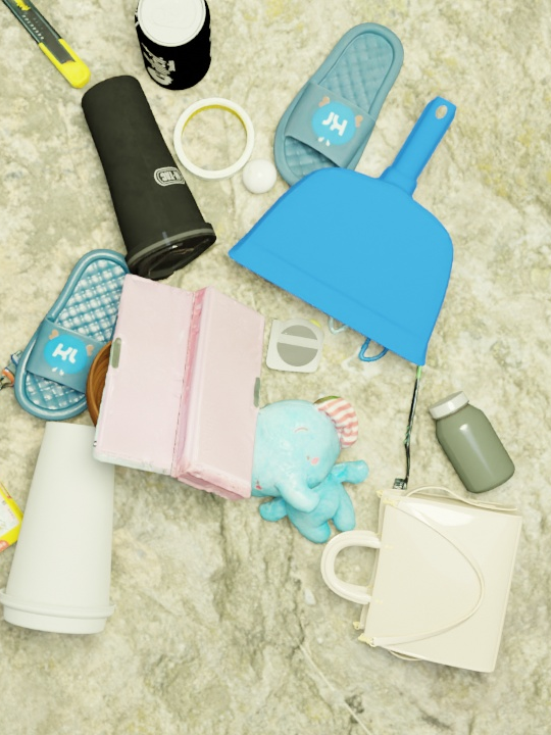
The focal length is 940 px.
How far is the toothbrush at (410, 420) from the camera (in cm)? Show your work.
Edges: (423, 366), (398, 489)
True size parallel to the image plane ~ 14.5 cm
Size in pixels = sqrt((423 - 398)**2 + (489 - 366)**2) = 126 px
Depth = focal length * true size / size in pixels = 940 * 14.5 / 126 = 108.2 cm
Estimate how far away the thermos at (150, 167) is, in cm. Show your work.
Edges: (91, 87), (181, 268)
True size parallel to the image plane ~ 23.0 cm
Size in pixels = sqrt((181 - 91)**2 + (268 - 87)**2) = 202 px
Depth = focal length * true size / size in pixels = 940 * 23.0 / 202 = 107.0 cm
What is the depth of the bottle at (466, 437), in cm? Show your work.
Edges: (445, 398), (496, 487)
True size parallel to the image plane ~ 11.6 cm
Size in pixels = sqrt((496 - 445)**2 + (487 - 398)**2) = 103 px
Depth = focal length * true size / size in pixels = 940 * 11.6 / 103 = 105.9 cm
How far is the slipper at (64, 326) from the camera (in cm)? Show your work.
Edges: (98, 250), (38, 418)
True size parallel to the image plane ~ 20.6 cm
Size in pixels = sqrt((98 - 38)**2 + (418 - 250)**2) = 178 px
Depth = focal length * true size / size in pixels = 940 * 20.6 / 178 = 108.8 cm
